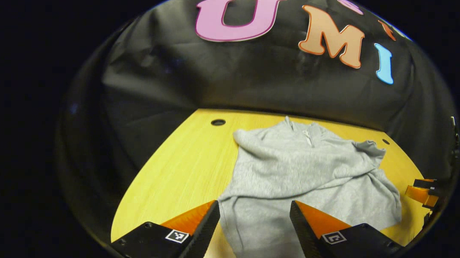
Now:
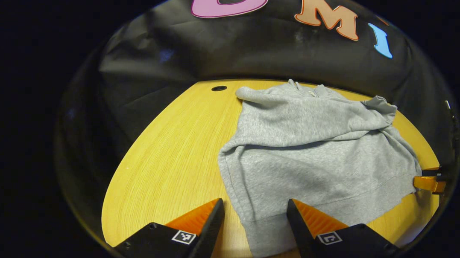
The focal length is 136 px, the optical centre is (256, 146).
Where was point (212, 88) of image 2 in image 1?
[212, 122]
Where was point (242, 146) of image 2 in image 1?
[236, 196]
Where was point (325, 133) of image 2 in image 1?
[308, 187]
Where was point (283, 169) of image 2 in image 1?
[268, 217]
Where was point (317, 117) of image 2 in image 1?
[302, 173]
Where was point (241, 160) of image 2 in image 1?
[235, 207]
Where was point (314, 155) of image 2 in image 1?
hidden
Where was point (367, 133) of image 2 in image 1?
[351, 178]
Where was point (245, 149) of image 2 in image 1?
[238, 198]
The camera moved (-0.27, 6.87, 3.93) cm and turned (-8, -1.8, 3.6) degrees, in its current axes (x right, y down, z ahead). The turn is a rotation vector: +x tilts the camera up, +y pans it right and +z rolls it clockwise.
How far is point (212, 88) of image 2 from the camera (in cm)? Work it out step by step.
Match in image 1: (212, 122)
Lens distortion: too large to triangulate
Estimated depth ≈ 40.6 cm
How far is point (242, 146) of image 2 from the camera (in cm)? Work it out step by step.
Match in image 1: (236, 196)
Lens distortion: too large to triangulate
Estimated depth ≈ 19.5 cm
